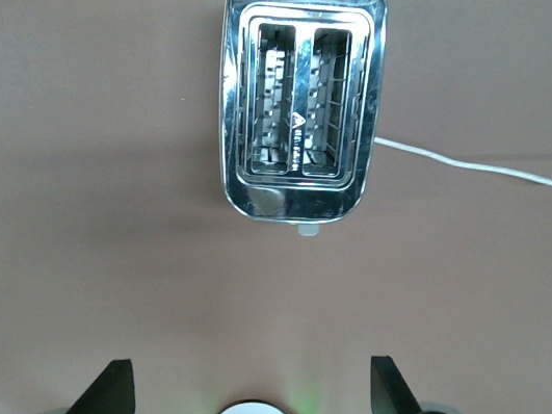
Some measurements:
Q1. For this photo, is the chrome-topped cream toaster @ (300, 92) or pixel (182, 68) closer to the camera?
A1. The chrome-topped cream toaster @ (300, 92), it seems.

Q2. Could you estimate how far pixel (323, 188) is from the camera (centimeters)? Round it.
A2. 41 centimeters or so.

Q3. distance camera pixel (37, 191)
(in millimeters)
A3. Approximately 587 millimeters.

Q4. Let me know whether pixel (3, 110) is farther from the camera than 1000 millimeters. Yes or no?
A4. no

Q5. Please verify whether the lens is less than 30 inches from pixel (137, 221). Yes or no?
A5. yes

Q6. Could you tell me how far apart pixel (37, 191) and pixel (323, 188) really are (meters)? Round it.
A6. About 0.43 meters.

